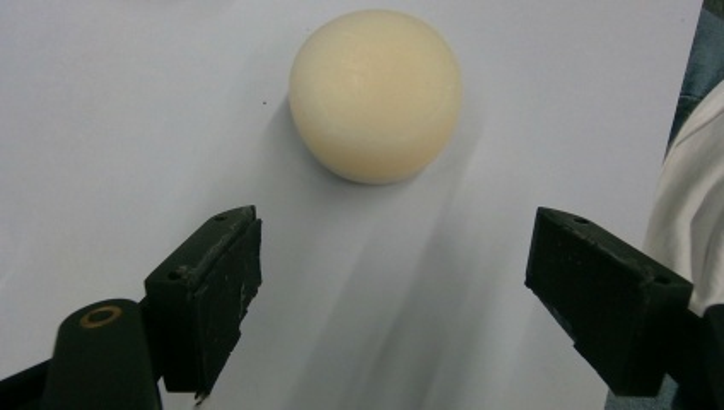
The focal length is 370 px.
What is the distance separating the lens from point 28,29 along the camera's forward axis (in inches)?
7.49

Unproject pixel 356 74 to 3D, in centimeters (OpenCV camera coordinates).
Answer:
(-0.2, -4.6, 13.1)

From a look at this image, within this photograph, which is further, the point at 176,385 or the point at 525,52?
the point at 525,52

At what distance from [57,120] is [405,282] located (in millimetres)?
177

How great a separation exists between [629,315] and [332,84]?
0.11 meters

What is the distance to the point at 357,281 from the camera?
145mm

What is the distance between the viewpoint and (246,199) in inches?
6.20

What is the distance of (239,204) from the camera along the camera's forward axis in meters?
0.16

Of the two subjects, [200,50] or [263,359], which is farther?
[200,50]

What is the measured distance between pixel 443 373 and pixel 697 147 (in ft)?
0.81

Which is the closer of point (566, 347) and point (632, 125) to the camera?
point (566, 347)

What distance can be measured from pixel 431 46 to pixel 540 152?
0.221ft

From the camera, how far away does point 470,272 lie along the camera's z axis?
0.14 m

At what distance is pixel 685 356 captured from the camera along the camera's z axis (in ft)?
0.21

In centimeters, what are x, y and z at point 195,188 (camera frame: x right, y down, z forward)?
(-7.2, -0.7, 16.0)

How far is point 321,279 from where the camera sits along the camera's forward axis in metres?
0.15

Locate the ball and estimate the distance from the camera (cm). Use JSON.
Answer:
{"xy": [376, 96], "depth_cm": 12.8}

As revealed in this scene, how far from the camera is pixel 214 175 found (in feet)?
0.53
